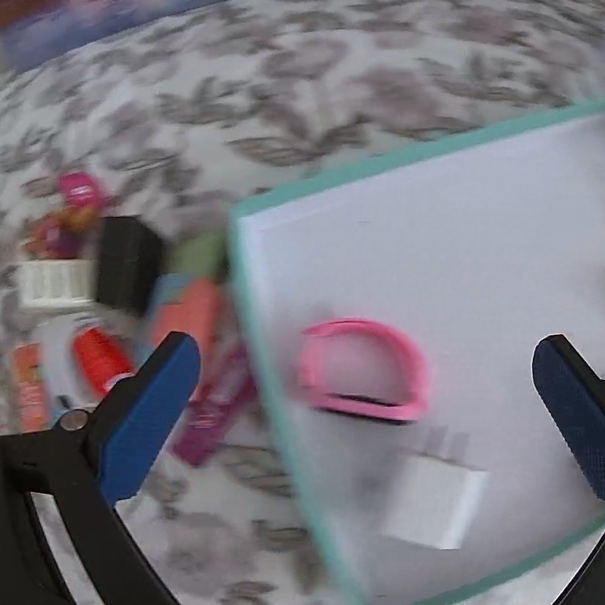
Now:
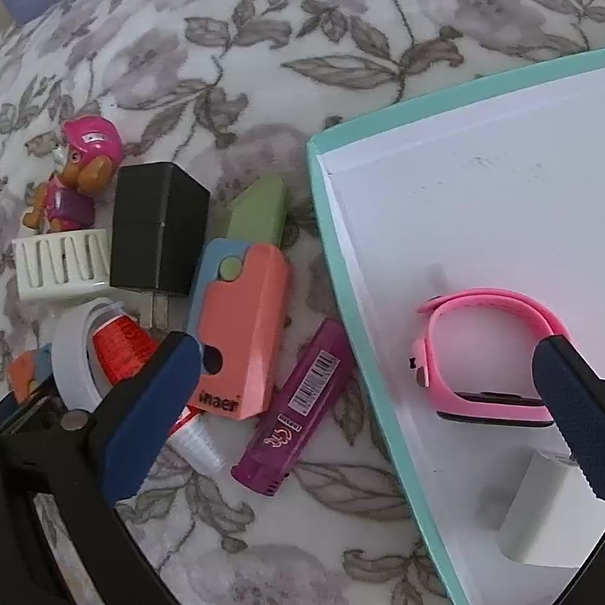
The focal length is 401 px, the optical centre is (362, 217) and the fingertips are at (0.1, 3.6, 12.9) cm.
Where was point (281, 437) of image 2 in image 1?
[207, 421]
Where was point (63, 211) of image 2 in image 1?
[57, 244]
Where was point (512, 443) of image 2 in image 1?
[379, 436]
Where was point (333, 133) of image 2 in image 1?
[254, 201]
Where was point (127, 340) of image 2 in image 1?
[100, 343]
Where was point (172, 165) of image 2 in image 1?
[141, 218]
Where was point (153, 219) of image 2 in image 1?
[125, 256]
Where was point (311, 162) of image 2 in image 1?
[232, 223]
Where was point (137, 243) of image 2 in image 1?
[113, 272]
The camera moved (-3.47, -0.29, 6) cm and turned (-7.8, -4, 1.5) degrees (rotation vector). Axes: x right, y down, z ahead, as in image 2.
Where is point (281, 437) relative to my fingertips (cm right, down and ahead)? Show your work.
In image 1: (207, 421)
Lens distortion: too large to triangulate
Depth by eye ≈ 13.7 cm
Right of the camera ≈ -3.2 cm
Down from the camera ≈ 8.6 cm
From the fingertips = (right, down, depth) − fingertips = (-3.2, 8.6, 13.7) − (0.1, 3.6, 12.9) = (-3.3, 5.0, 0.8) cm
Between the fingers? no
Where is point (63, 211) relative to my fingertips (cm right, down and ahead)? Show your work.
In image 1: (57, 244)
Lens distortion: too large to triangulate
Depth by eye ≈ 16.7 cm
Right of the camera ≈ -15.7 cm
Down from the camera ≈ -0.4 cm
From the fingertips = (right, down, depth) − fingertips = (-15.7, -0.4, 16.7) − (0.1, 3.6, 12.9) = (-15.8, -4.0, 3.8) cm
Between the fingers? no
